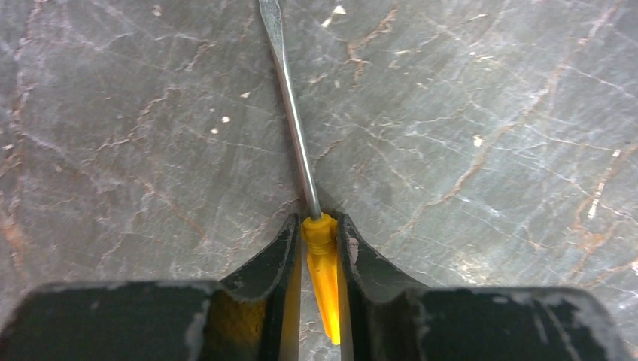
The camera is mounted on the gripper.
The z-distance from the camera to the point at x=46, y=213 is 15.9 cm.
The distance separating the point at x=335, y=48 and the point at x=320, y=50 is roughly 0.6 cm.
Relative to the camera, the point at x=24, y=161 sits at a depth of 14.8 cm.
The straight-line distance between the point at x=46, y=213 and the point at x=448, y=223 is 19.5 cm.
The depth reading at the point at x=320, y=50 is 12.1 cm.
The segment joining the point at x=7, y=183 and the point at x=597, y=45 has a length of 25.6 cm.
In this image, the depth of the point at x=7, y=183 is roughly 15.3 cm.
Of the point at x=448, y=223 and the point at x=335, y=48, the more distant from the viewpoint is the point at x=448, y=223.
